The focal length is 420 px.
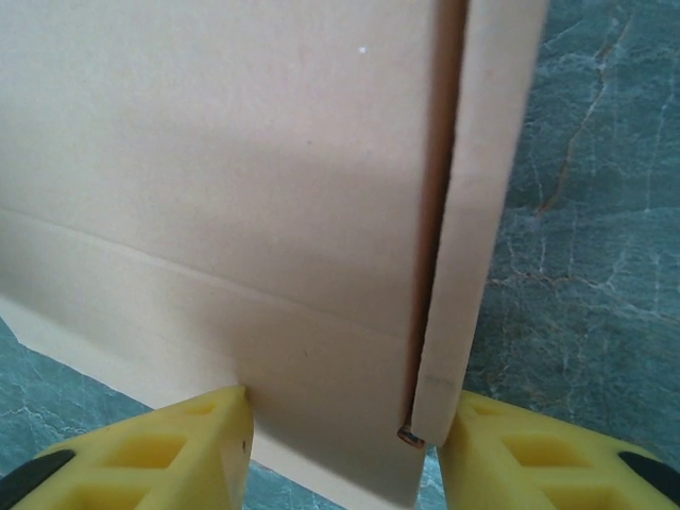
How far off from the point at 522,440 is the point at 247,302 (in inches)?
2.15

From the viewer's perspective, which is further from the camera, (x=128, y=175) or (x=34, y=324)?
(x=34, y=324)

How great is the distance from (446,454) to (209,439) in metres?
0.047

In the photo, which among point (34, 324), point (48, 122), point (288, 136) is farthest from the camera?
point (34, 324)

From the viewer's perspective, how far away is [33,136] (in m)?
0.088

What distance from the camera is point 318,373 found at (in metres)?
0.080

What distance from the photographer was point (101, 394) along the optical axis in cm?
15.9

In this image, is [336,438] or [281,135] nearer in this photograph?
[281,135]

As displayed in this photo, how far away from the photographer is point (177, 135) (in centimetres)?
7.0

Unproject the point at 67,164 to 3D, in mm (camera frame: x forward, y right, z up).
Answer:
(87, -58, 18)

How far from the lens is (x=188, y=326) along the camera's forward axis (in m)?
0.093

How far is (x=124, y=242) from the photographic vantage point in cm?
9.0

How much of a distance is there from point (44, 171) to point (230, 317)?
0.054 meters

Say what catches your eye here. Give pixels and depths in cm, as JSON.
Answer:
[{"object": "narrow raised side strip", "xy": [478, 191], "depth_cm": 5.3}]

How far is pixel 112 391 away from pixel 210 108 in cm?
13.7

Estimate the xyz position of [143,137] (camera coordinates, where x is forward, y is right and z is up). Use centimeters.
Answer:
(7.3, -3.6, 2.0)

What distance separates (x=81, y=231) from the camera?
0.095m

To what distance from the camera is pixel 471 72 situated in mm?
47
